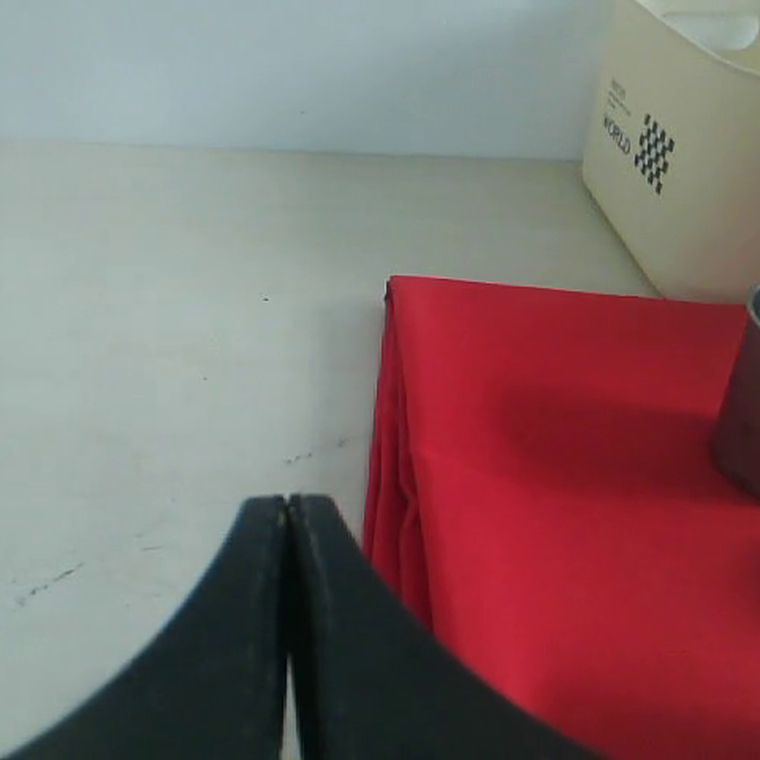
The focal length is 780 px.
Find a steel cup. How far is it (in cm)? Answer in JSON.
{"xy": [759, 388], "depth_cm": 31.7}
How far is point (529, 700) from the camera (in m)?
0.228
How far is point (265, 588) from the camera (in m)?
0.088
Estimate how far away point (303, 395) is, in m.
0.403
